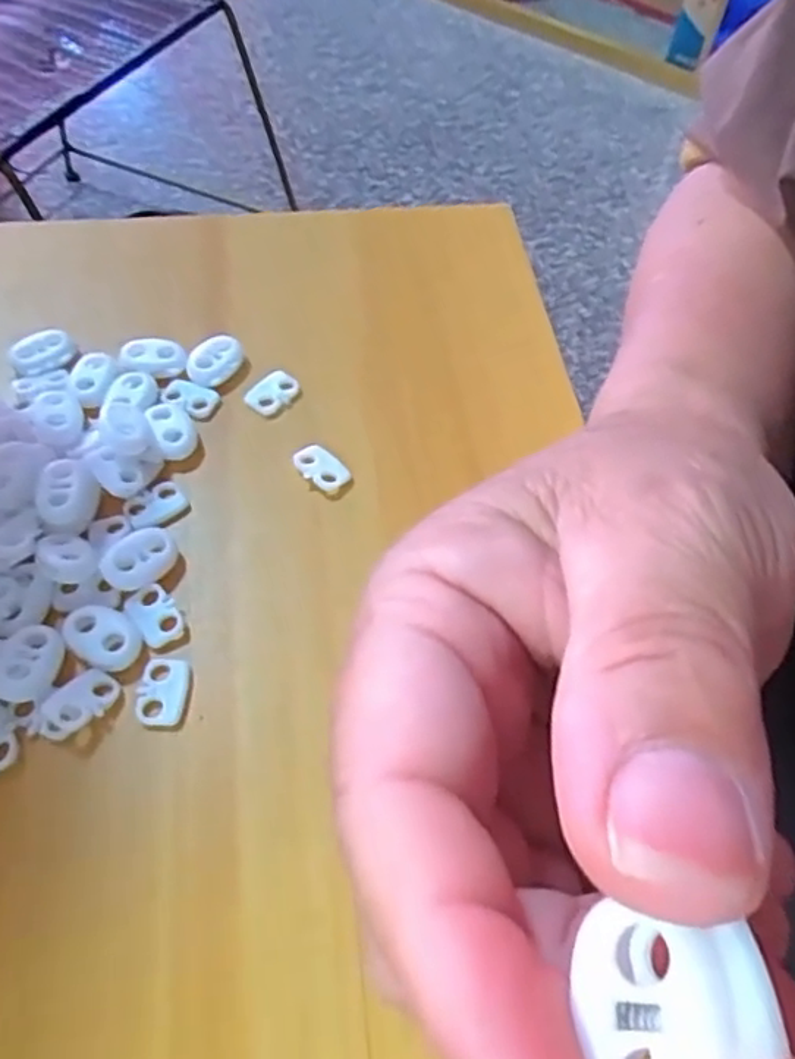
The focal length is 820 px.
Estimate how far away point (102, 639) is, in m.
0.218
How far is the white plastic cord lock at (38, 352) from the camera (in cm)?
28.1
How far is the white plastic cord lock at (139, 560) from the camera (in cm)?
23.4
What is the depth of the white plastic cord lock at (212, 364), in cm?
28.0
